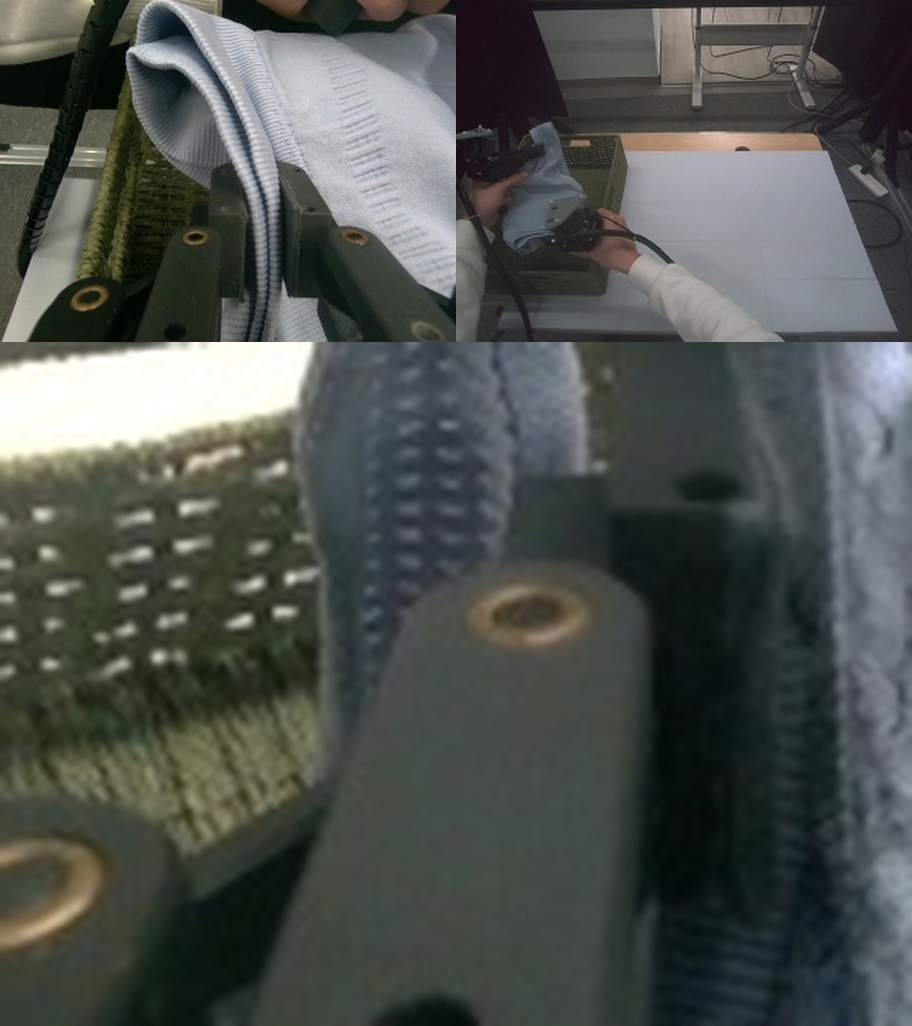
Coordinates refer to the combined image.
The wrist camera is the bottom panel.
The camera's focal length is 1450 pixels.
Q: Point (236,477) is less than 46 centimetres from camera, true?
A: yes
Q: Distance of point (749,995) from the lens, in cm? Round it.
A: 10
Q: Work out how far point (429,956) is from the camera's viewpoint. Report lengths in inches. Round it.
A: 2
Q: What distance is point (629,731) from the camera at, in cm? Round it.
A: 7
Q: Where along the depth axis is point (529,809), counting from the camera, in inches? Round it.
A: 3
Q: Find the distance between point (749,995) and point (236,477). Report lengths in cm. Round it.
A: 23
